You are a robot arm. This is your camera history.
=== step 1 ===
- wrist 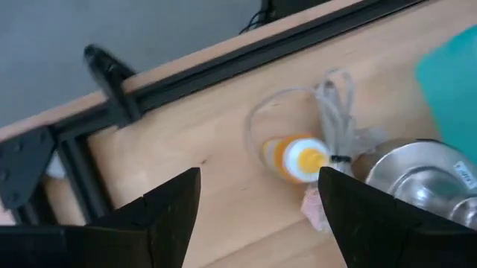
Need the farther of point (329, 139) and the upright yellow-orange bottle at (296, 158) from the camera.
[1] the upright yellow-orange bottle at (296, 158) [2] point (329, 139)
[2] point (329, 139)
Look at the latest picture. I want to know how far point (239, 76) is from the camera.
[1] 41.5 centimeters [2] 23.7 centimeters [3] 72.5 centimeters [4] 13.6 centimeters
[2] 23.7 centimeters
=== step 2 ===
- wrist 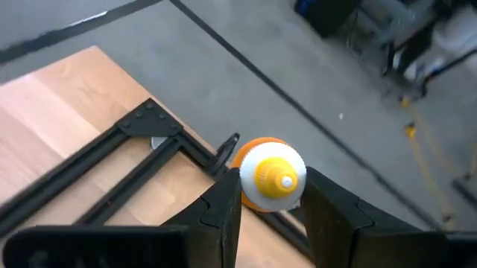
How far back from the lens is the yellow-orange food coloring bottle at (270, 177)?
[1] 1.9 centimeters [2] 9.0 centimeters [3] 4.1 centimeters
[2] 9.0 centimeters
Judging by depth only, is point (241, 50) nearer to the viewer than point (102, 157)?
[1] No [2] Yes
[1] No
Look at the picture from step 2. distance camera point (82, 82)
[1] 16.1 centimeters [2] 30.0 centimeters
[2] 30.0 centimeters
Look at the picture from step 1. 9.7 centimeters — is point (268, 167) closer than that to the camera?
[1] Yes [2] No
[2] No
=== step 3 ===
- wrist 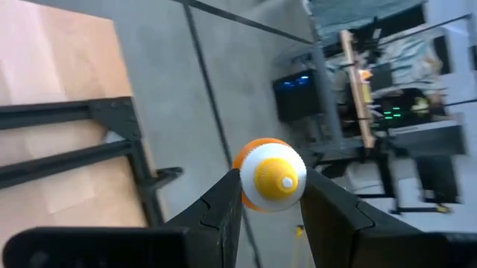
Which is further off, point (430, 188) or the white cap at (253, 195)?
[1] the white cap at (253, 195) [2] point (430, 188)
[2] point (430, 188)
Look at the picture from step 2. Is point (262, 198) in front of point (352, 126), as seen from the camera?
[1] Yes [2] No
[1] Yes
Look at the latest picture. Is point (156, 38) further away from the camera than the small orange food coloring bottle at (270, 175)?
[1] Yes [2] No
[1] Yes
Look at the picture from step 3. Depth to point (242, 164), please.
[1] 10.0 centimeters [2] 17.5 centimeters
[1] 10.0 centimeters
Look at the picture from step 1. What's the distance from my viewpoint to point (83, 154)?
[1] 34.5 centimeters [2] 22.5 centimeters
[2] 22.5 centimeters
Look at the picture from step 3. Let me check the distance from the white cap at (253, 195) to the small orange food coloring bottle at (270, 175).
1.1 centimeters
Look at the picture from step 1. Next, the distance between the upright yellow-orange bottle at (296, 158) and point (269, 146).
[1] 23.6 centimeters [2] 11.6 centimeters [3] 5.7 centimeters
[3] 5.7 centimeters
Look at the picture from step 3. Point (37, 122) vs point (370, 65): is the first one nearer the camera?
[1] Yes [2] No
[1] Yes
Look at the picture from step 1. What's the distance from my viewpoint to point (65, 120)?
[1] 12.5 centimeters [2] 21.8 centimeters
[2] 21.8 centimeters
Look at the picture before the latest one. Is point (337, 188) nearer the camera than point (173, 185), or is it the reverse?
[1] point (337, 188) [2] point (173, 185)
[1] point (337, 188)
